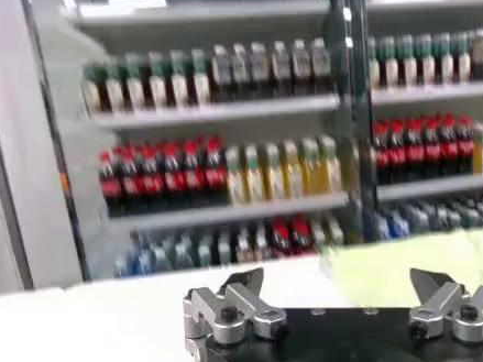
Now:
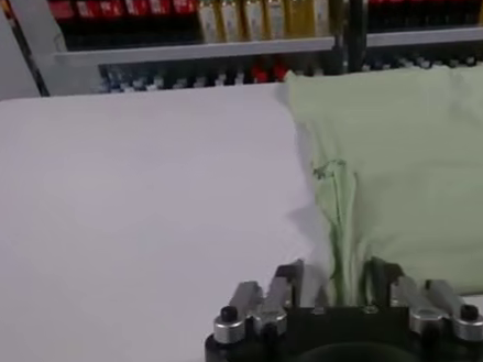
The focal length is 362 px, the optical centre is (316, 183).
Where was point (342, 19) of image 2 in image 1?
[354, 179]
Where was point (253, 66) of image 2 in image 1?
[273, 221]
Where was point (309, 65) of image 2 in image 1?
[324, 216]
